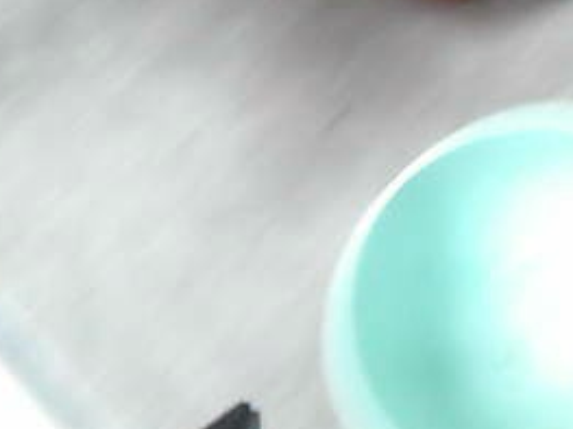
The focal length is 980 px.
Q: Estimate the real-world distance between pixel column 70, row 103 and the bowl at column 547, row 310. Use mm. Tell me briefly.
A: From pixel column 70, row 103 to the bowl at column 547, row 310 it is 245 millimeters.
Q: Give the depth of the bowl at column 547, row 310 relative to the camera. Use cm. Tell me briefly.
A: In this image, the depth of the bowl at column 547, row 310 is roughly 31.8 centimeters.
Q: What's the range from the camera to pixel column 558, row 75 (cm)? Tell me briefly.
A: Pixel column 558, row 75 lies at roughly 35.2 centimeters from the camera.
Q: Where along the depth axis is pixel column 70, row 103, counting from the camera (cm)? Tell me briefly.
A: From where the picture was taken, pixel column 70, row 103 is about 46.1 centimeters away.
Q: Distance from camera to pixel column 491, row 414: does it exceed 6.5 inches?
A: Yes.
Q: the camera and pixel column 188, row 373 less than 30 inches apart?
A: Yes.
